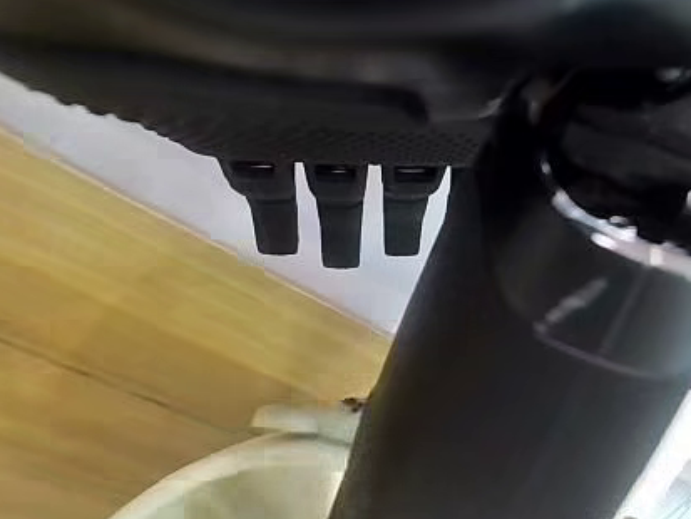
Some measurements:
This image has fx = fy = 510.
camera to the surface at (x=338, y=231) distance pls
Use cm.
21

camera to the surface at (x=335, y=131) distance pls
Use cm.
7

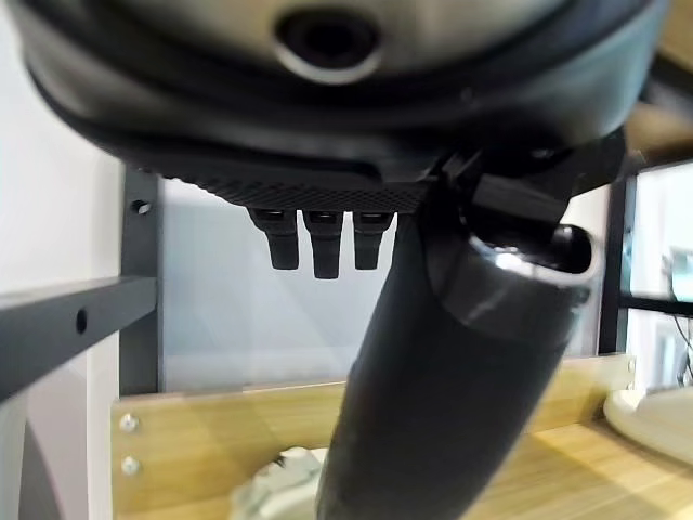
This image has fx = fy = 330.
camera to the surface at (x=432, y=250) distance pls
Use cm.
6

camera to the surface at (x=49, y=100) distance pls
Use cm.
5

